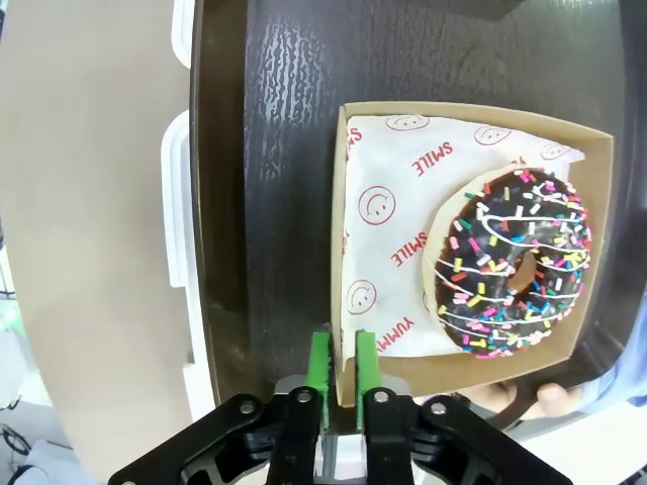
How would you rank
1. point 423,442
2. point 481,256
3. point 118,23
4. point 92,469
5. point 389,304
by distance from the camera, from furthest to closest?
point 92,469
point 118,23
point 389,304
point 481,256
point 423,442

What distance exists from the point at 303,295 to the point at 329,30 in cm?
12.6

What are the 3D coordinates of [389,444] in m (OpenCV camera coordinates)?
(0.016, 0.047, 0.079)

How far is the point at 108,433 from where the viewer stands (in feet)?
1.423

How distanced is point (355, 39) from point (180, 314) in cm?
34.8

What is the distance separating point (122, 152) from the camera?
33.2cm

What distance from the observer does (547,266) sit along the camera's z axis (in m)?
0.143

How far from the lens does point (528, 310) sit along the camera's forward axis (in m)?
0.146

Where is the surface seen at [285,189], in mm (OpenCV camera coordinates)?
(-18, -28, 164)

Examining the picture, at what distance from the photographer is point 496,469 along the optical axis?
67mm

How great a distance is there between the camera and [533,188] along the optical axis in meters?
0.130

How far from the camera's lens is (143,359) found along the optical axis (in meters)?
0.404

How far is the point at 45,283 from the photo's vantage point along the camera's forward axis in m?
0.357

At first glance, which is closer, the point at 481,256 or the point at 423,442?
the point at 423,442

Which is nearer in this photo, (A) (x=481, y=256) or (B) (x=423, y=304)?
(A) (x=481, y=256)

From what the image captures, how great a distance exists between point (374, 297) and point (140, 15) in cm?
36.6

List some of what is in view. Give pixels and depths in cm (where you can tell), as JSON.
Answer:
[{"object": "sprinkled chocolate donut", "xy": [513, 262], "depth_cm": 13.6}, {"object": "cardboard box", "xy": [341, 217]}]

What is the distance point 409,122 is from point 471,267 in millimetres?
63
